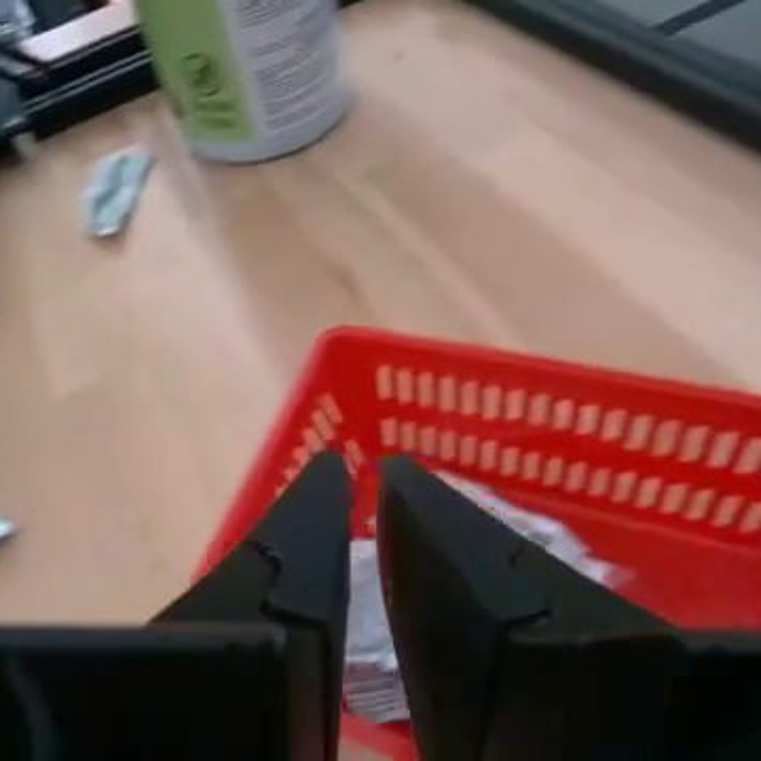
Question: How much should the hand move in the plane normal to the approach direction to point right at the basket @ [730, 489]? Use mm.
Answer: Move the gripper 122 mm to the right and 46 mm down.

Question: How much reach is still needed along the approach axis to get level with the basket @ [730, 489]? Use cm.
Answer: 8.4 cm or so.

